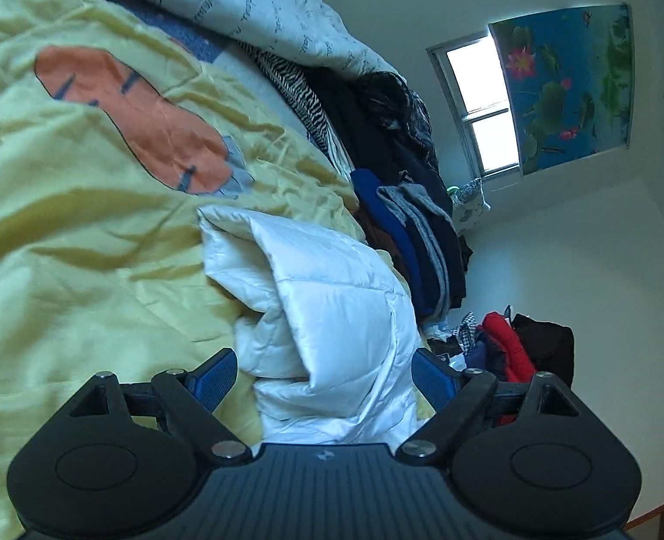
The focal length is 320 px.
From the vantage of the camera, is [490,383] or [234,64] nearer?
[490,383]

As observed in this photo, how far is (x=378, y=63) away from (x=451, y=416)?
76.0 cm

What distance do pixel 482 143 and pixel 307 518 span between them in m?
2.38

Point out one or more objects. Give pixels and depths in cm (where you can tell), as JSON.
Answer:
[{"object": "white quilted puffer garment", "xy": [329, 308]}, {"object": "yellow floral bedsheet", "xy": [81, 247], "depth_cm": 12.6}]

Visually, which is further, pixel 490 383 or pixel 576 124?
pixel 576 124

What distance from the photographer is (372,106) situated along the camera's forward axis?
0.64 m

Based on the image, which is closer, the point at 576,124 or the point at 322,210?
the point at 322,210

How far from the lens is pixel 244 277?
0.602 ft

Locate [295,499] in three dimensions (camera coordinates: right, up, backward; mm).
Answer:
(-6, -39, -45)

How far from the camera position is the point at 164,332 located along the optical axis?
0.15 meters

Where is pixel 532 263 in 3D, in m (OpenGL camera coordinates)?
(1.602, 0.055, -2.252)

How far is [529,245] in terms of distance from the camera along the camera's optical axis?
7.705 feet

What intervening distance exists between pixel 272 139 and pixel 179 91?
138mm

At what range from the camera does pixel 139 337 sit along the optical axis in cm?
13.6

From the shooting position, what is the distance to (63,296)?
4.32 inches

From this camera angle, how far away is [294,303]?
15.0cm

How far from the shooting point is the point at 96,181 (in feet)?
0.44

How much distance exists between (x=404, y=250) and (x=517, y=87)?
1788mm
